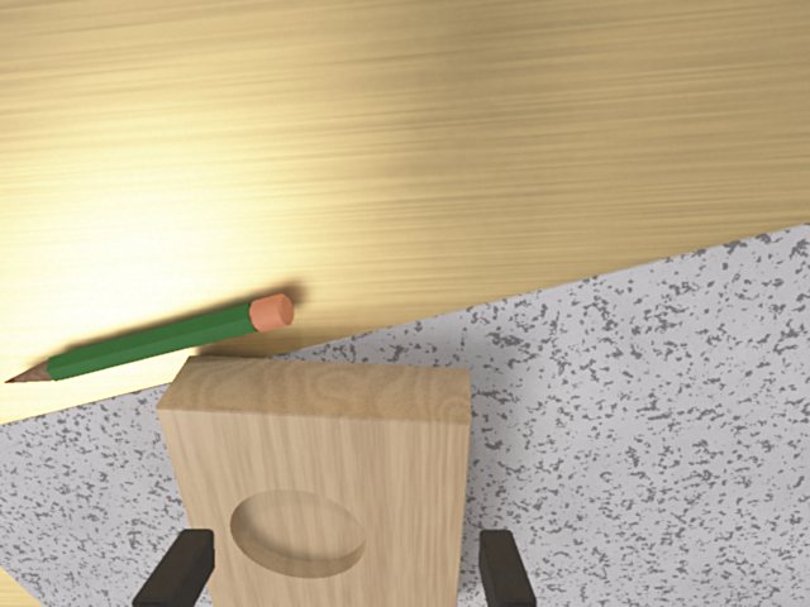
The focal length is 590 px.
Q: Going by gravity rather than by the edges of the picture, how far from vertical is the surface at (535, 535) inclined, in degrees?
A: 90 deg
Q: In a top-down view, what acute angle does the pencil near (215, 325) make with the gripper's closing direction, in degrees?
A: 19 deg
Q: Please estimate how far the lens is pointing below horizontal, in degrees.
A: 58 deg
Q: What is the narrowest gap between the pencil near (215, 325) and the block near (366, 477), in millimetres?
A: 4 mm
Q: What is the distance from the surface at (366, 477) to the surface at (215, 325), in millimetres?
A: 62 mm
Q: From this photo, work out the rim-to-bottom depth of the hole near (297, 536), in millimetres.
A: 7 mm
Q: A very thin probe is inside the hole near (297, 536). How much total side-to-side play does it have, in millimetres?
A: 44 mm
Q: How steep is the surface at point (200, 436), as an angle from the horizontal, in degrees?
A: 0 deg
